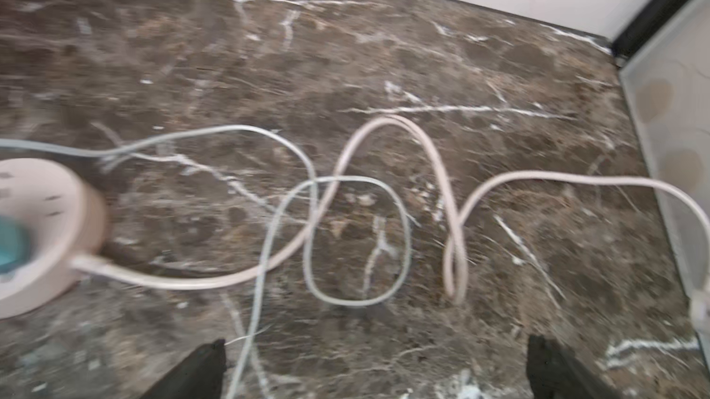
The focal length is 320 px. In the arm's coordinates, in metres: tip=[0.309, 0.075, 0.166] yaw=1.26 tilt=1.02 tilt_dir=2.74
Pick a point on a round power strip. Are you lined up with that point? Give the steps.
Round power strip: pixel (33, 191)
Spot straight below the gripper: (345, 374)
Error right in the picture ≈ -0.229 m
Error up in the picture ≈ 0.101 m
Picture right, in the arm's axes = (cos(yaw), sin(yaw)) = (cos(1.26), sin(1.26)) = (0.306, 0.952)
Picture up, in the arm's axes = (-sin(yaw), cos(yaw)) = (-0.952, 0.306)
Move = error right · picture right + error up · picture up = -0.229 · (0.306, 0.952) + 0.101 · (-0.952, 0.306) = (-0.166, -0.187) m
New position = tip + move = (0.309, 0.075) + (-0.166, -0.187) = (0.143, -0.112) m
Distance to move = √((-0.166)² + (-0.187)²) = 0.250 m
Lined up (within 0.02 m)? 0.250 ≥ 0.02, so no
